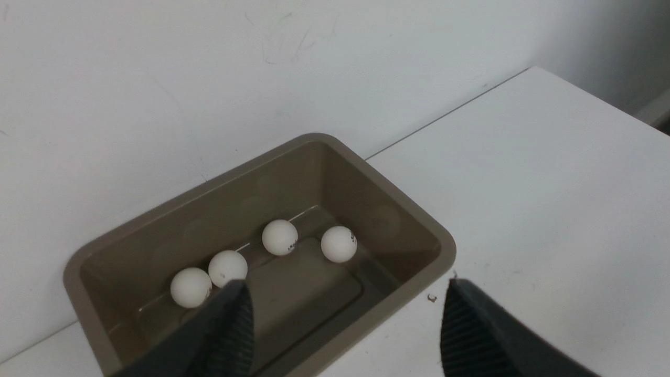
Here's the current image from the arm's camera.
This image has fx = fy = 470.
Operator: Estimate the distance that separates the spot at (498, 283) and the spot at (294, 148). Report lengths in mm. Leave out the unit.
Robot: 268
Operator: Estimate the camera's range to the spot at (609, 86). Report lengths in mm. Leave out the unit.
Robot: 1169
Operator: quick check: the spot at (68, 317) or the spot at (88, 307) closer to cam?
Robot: spot at (88, 307)
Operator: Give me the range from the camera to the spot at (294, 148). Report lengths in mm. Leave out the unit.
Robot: 521
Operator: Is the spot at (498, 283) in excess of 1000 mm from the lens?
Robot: No.
